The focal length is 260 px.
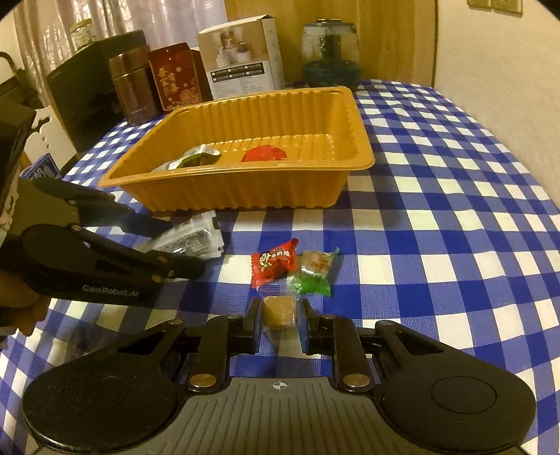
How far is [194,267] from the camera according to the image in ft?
0.64

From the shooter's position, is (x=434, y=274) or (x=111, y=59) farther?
(x=111, y=59)

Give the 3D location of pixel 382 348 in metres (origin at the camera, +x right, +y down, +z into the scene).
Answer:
(0.033, 0.035, 0.076)

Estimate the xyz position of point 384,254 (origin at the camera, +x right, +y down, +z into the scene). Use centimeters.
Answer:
(8.5, 1.0, 20.0)

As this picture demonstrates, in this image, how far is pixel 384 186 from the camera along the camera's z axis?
0.26 meters

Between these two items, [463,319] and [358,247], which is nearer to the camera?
[463,319]

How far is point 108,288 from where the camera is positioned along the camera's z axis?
11.4cm

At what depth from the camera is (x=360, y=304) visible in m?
0.17

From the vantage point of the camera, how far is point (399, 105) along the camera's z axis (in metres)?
0.41

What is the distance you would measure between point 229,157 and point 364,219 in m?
0.21

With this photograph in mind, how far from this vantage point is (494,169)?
262 mm

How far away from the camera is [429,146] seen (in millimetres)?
309

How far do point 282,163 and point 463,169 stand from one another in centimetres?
24.8

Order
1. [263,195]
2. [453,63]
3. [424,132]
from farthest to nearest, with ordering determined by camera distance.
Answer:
[453,63]
[424,132]
[263,195]

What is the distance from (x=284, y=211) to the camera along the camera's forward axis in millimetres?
249

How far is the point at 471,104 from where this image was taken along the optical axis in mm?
375

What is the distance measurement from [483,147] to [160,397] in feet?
1.54

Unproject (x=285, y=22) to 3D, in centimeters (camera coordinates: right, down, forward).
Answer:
(1.4, -50.1, 44.0)

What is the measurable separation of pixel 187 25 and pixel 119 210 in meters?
1.47

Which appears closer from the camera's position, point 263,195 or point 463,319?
point 463,319

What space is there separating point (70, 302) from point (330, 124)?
1.268 ft

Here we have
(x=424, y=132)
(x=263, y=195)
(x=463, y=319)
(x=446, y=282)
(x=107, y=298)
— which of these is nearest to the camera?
(x=107, y=298)

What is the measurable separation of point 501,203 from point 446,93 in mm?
425
